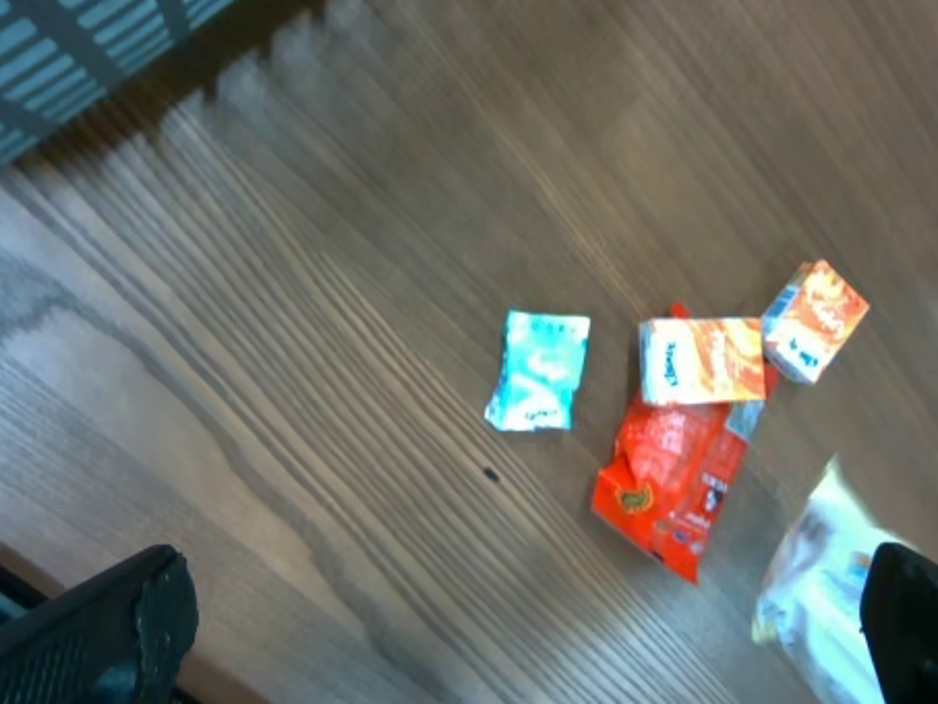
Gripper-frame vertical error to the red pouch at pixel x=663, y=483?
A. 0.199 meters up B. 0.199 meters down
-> B. 0.199 meters down
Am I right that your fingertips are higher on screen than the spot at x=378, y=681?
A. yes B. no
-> A. yes
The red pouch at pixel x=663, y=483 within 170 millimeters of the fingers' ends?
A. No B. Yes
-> A. No
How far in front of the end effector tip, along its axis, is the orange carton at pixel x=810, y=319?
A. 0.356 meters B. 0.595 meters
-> A. 0.356 meters
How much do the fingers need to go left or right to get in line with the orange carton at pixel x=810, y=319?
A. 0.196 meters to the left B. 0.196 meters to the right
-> B. 0.196 meters to the right
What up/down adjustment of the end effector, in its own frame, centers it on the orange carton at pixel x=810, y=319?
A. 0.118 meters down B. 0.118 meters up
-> A. 0.118 meters down
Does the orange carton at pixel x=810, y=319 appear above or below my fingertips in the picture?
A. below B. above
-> B. above
